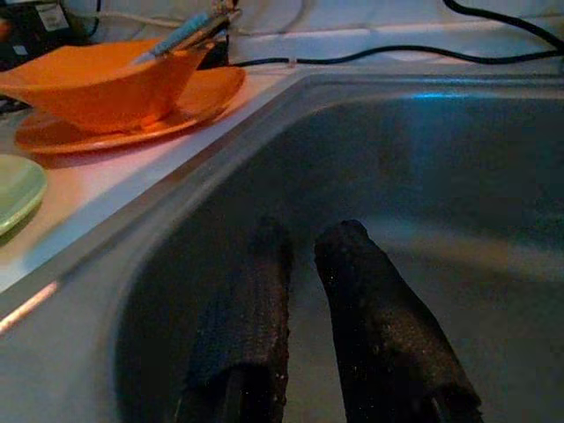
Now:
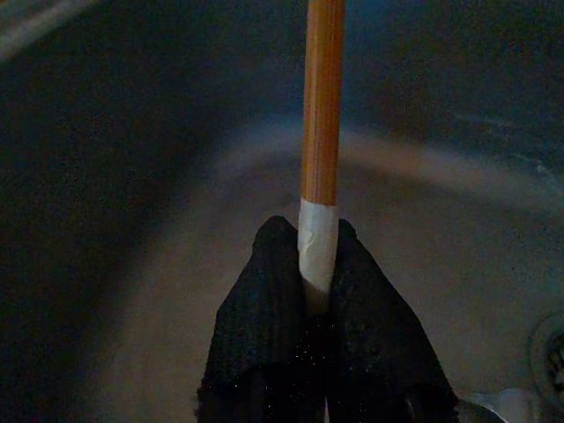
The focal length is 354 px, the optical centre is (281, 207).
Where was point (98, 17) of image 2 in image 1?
[271, 158]
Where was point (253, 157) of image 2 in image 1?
hidden
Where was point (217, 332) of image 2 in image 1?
on the gripper
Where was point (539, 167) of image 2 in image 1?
out of view
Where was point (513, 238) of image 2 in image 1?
out of view
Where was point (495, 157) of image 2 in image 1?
out of view
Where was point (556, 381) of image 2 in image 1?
out of view
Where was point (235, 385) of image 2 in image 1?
on the gripper
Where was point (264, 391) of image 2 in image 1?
on the gripper
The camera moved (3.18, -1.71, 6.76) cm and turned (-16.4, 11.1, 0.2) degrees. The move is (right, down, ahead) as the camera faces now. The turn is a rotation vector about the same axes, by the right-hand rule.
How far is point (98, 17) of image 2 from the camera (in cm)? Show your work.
Same point in image 1: (271, 158)
Lens distortion: small
With the camera's turn undone = (271, 158) rotated by (16.4, -11.1, -0.2) degrees = (196, 44)
Shift in x = 196 - 98 = 98 px
Pixels from centre = 196 - 281 = -85 px
Depth = (focal length · move right - pixels from centre · move ahead) / shift = (354 · 3.18 - (-85) · 6.76) / 98 = (1125.72 - (-574.6)) / 98 = 1700.32 / 98 = 17.4 cm
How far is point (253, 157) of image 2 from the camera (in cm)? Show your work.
Same point in image 1: hidden, so can't triangulate
Estimated depth ≈ 29.6 cm
